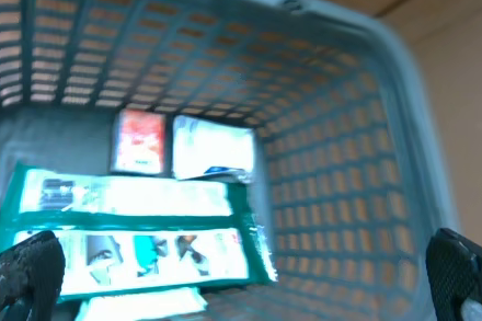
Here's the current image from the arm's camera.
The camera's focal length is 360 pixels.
### Is the direct distance between the red-and-white pack seen at [139, 140] and the gripper's fingertips at most 20 centimeters?
A. Yes
B. No
B

### Right or left: which way would the teal-edged packet need to move to be horizontally centred in the frame?
A. left
B. right
B

### hey, quick one: which side does the teal basket seen at [377, 156] need to scoot toward to be centred horizontally in the picture?
A. right
B. left
B

